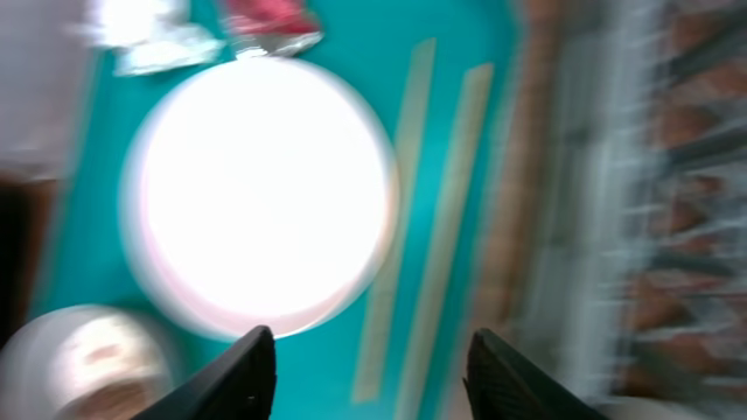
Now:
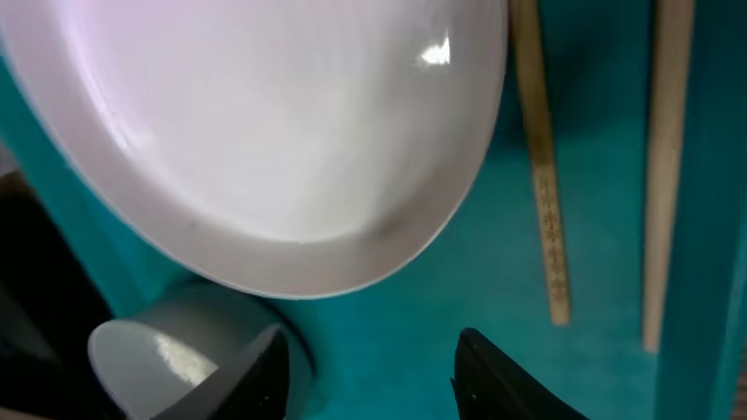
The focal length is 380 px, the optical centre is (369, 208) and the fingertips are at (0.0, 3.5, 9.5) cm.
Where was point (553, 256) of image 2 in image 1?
[370, 357]
